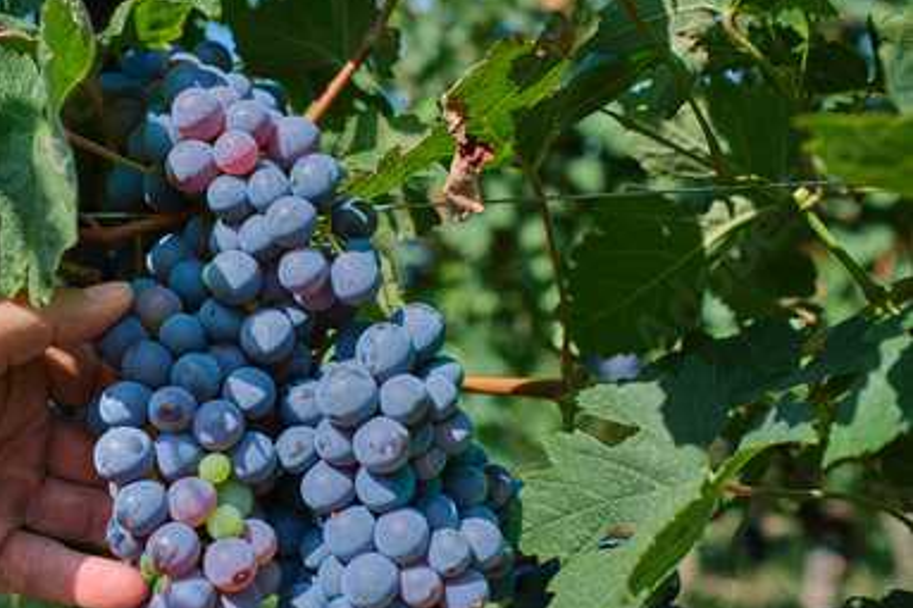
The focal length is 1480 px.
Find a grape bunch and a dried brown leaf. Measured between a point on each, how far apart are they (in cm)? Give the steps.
Grape bunch: pixel (282, 420), depth ~ 46.5 cm
Dried brown leaf: pixel (463, 163), depth ~ 48.2 cm
Offset across the image ~ 10.1 cm
Depth offset = 48.2 - 46.5 = 1.7 cm
Distance = sqrt(offset across the image**2 + depth offset**2) = sqrt(10.1**2 + 1.7**2) = 10.2 cm
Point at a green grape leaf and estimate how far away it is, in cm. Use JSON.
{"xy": [580, 530], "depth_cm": 45.0}
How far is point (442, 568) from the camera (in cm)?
43.6
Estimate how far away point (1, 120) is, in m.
0.440
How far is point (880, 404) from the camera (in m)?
0.382
